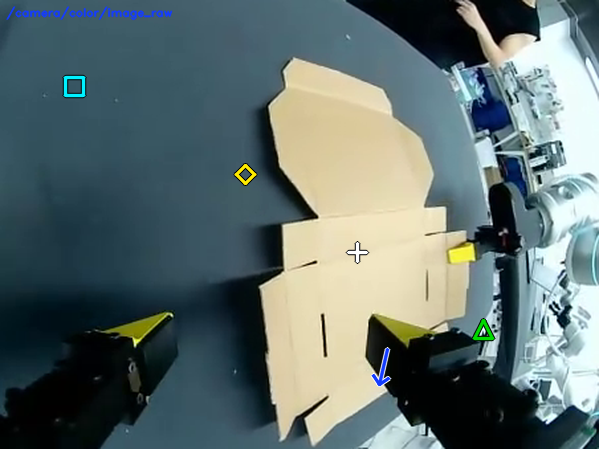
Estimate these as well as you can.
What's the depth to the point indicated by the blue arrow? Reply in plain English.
From the viewpoint of this photo, the point indicated by the blue arrow is 0.278 m away.
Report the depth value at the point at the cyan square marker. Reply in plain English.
The point at the cyan square marker sits 0.138 m from the camera.
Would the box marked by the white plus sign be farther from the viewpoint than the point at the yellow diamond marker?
Yes.
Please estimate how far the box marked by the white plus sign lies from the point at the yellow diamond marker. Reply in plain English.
distance from the box marked by the white plus sign to the point at the yellow diamond marker is roughly 0.138 m
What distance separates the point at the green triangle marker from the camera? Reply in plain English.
The depth at the point at the green triangle marker is 1.781 m.
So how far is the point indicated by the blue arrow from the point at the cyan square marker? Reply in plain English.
The estimated distance from the point at the cyan square marker to the point indicated by the blue arrow is 0.413 m.
